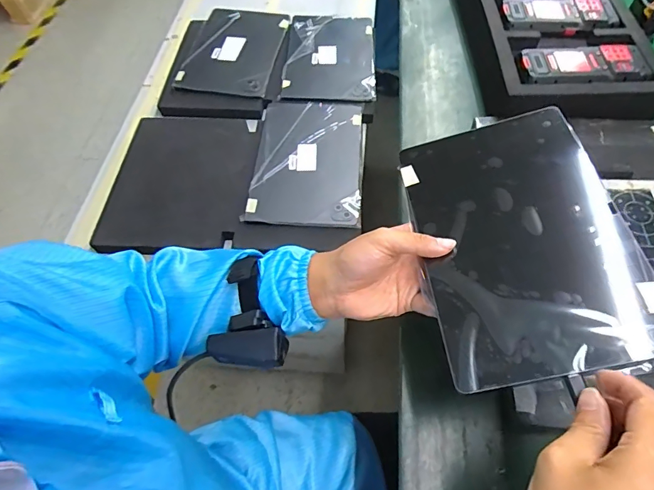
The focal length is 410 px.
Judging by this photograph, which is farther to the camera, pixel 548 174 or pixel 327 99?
pixel 327 99

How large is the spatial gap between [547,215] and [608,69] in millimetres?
325

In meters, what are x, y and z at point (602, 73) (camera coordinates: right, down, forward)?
(0.359, -0.224, 0.509)

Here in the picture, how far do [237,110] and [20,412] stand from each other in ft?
1.97

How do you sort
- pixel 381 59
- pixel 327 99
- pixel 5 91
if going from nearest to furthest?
1. pixel 327 99
2. pixel 381 59
3. pixel 5 91

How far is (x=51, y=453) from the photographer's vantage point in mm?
250

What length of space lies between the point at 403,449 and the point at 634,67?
1.811 ft

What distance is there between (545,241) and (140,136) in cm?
65.3

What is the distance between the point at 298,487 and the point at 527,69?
61.4 cm

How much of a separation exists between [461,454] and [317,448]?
24.0 cm

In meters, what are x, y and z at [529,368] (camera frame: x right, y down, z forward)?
(0.149, 0.091, 0.291)

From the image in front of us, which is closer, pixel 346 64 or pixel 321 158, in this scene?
pixel 321 158

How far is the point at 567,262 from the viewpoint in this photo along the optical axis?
1.040ft

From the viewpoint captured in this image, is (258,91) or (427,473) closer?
(427,473)

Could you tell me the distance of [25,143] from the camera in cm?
147.0

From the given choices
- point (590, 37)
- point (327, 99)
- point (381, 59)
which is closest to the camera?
point (590, 37)

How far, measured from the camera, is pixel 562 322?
29.8cm

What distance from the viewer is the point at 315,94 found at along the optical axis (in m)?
0.73

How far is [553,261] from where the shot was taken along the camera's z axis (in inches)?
12.65

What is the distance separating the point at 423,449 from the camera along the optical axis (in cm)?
37.4

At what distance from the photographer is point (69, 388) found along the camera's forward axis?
0.879 ft

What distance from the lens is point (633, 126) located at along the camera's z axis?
510 millimetres

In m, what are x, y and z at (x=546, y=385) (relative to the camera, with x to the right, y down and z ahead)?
(0.202, 0.130, 0.364)
